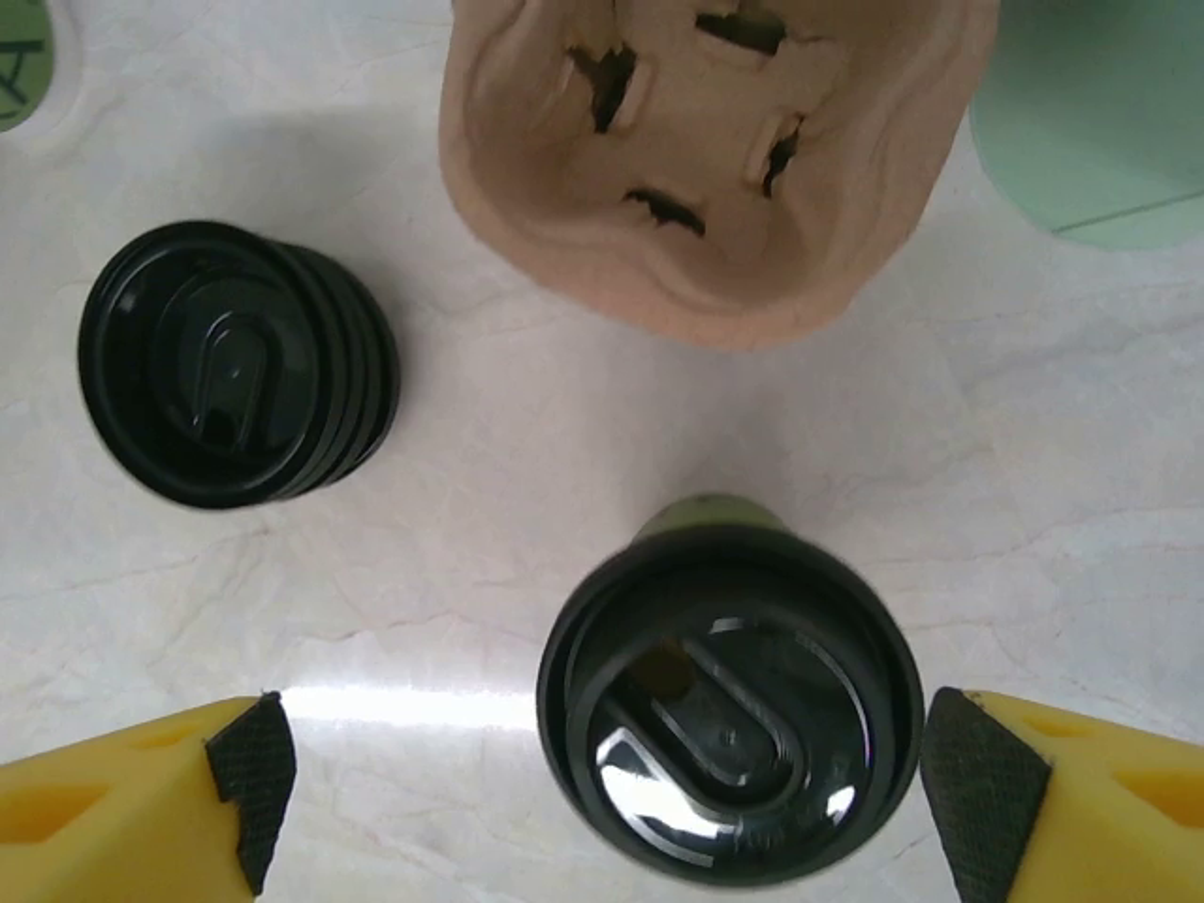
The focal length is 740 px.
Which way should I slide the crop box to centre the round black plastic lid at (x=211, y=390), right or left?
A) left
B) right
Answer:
A)
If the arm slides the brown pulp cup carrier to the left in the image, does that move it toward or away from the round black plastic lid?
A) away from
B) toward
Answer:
B)
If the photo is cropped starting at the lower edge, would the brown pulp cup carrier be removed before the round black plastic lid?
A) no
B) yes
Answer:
A)
